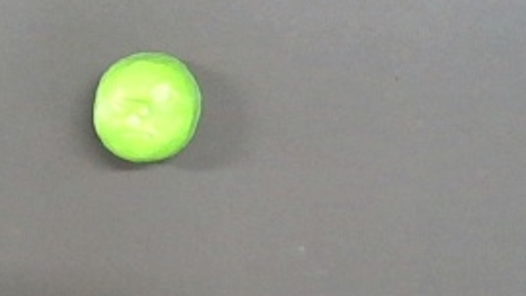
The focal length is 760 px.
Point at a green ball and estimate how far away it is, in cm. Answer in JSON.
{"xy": [147, 102], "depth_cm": 48.0}
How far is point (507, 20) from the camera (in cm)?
54.0
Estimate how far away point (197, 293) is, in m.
0.587
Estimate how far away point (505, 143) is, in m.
0.559
